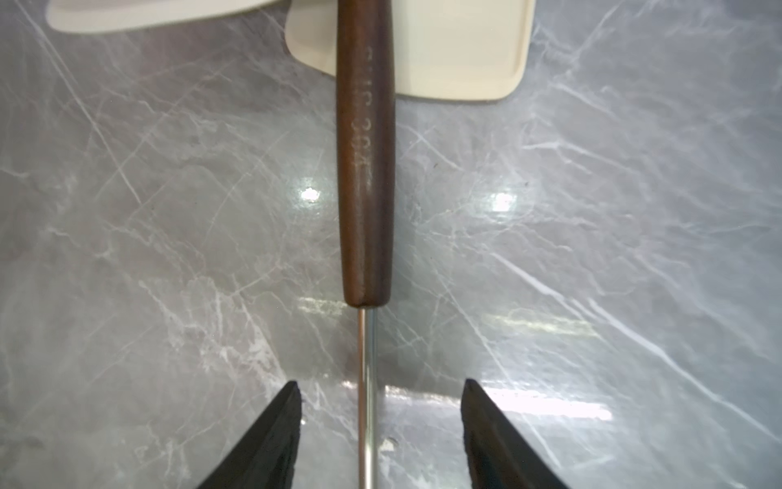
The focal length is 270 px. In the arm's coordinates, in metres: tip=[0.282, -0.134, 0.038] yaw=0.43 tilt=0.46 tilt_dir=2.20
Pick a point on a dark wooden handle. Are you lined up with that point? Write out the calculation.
Dark wooden handle: pixel (365, 38)
Going straight down, the gripper lands at: (388, 362)
Error right in the image ≈ -0.005 m
Error up in the image ≈ 0.116 m
Image right, in the arm's axes = (cos(yaw), sin(yaw)) = (cos(0.43), sin(0.43)) = (0.909, 0.417)
Image up, in the arm's axes = (-sin(yaw), cos(yaw)) = (-0.417, 0.909)
Move = error right · image right + error up · image up = -0.005 · (0.909, 0.417) + 0.116 · (-0.417, 0.909) = (-0.053, 0.103) m
New position = tip + move = (0.282, -0.134) + (-0.053, 0.103) = (0.229, -0.031) m
Distance to move = √((-0.053)² + 0.103²) = 0.116 m
Lined up (within 0.02 m)? 0.116 ≥ 0.02, so no
